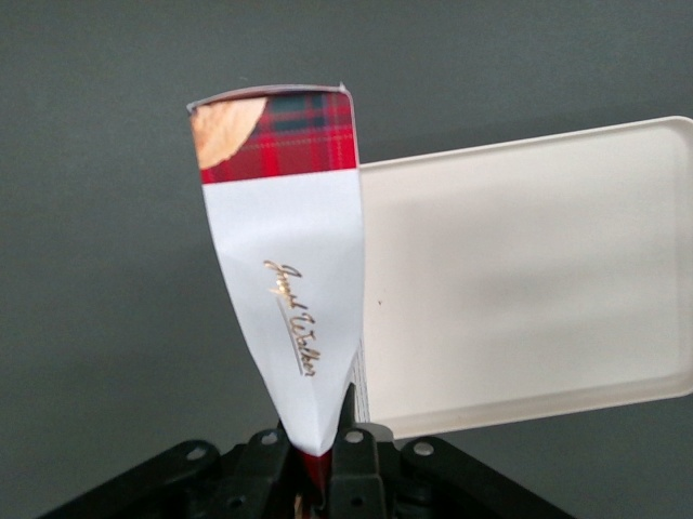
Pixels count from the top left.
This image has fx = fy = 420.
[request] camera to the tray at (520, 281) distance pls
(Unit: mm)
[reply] 403 mm
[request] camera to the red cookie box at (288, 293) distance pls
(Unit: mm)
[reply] 107 mm
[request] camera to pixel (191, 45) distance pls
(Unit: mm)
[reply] 368 mm
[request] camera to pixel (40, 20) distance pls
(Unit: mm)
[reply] 363 mm
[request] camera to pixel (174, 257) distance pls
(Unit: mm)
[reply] 399 mm
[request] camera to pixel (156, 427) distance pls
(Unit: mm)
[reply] 429 mm
